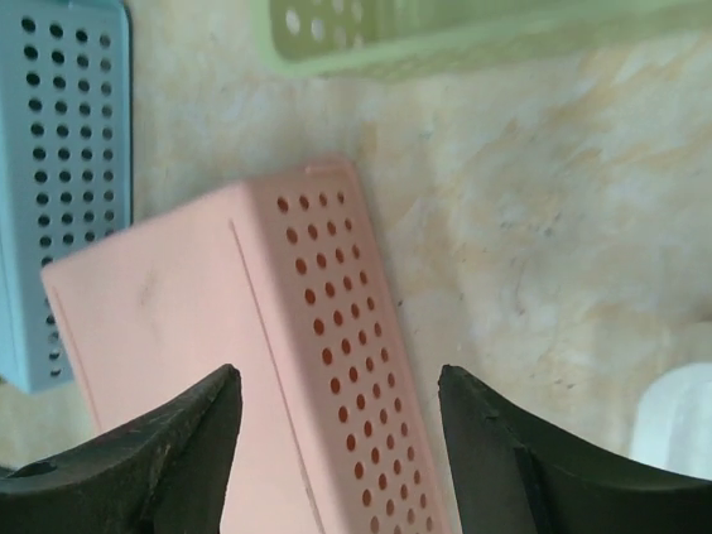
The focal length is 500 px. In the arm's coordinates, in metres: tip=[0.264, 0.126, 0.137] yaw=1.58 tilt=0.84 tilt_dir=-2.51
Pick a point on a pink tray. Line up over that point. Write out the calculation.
Pink tray: at (259, 278)
Where the gripper would land: (480, 301)
Gap right in the picture ≈ -0.073 m
Gap up in the picture ≈ 0.017 m
Picture right, in the arm's axes = (cos(yaw), sin(yaw)) = (cos(1.58), sin(1.58)) = (-0.009, 1.000)
Picture up, in the arm's axes = (-sin(yaw), cos(yaw)) = (-1.000, -0.009)
Move = gap right × picture right + gap up × picture up = -0.073 × (-0.009, 1.000) + 0.017 × (-1.000, -0.009) = (-0.016, -0.073) m
New position = tip + move = (0.264, 0.126) + (-0.016, -0.073) = (0.248, 0.053) m
Distance to move = √((-0.016)² + (-0.073)²) = 0.075 m
Lined up already (within 0.02 m)? 0.075 ≥ 0.02, so no
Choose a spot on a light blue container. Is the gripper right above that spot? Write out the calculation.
Light blue container: at (41, 66)
Where the gripper would land: (480, 301)
Gap right in the picture ≈ -0.271 m
Gap up in the picture ≈ 0.131 m
Picture right, in the arm's axes = (cos(yaw), sin(yaw)) = (cos(1.58), sin(1.58)) = (-0.009, 1.000)
Picture up, in the arm's axes = (-sin(yaw), cos(yaw)) = (-1.000, -0.009)
Move = gap right × picture right + gap up × picture up = -0.271 × (-0.009, 1.000) + 0.131 × (-1.000, -0.009) = (-0.129, -0.272) m
New position = tip + move = (0.264, 0.126) + (-0.129, -0.272) = (0.135, -0.146) m
Distance to move = √((-0.129)² + (-0.272)²) = 0.301 m
Lined up (within 0.02 m)? 0.301 ≥ 0.02, so no
